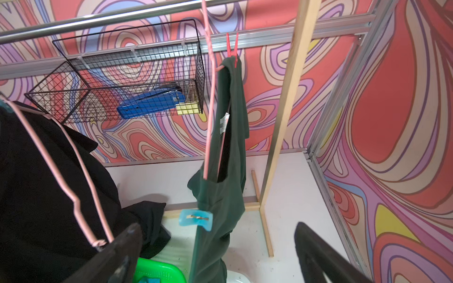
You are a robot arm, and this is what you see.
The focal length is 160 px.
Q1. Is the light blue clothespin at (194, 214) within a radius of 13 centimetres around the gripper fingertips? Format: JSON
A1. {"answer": true}

